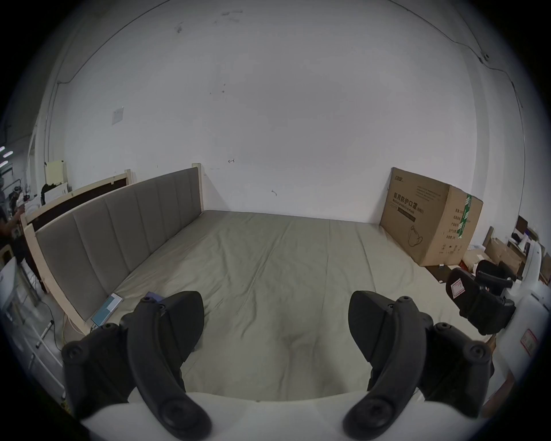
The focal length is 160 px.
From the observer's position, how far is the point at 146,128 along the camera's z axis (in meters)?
1.004

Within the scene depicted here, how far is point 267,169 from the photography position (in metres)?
1.136

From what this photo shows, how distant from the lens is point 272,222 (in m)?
1.109

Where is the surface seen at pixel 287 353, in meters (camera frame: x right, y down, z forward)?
(0.030, 0.352, 0.343)

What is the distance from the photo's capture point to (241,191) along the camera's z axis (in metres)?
1.214

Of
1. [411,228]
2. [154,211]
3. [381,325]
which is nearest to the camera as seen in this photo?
[381,325]

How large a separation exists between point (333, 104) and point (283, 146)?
47.8cm

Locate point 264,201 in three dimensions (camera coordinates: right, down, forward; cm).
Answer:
(-8.8, -15.2, 123.4)

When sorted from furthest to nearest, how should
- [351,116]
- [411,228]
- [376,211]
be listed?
[376,211] > [351,116] > [411,228]

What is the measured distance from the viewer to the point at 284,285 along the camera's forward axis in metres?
0.585

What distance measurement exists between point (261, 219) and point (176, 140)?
0.959 meters

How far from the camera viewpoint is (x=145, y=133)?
102.2 cm

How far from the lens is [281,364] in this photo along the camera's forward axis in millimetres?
311

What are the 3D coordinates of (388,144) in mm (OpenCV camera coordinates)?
(859, -586, 964)

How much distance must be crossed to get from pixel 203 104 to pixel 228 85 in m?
0.233

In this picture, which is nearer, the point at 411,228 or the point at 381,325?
the point at 381,325

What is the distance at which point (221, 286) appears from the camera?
0.552 meters

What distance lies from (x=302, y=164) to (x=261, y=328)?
1.020 m

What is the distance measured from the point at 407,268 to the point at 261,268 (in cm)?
77.4

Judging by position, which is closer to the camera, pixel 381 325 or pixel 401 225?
pixel 381 325

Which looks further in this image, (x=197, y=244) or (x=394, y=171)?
(x=394, y=171)

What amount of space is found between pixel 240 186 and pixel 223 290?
2.759 ft

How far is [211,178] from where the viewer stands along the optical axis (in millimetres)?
1182
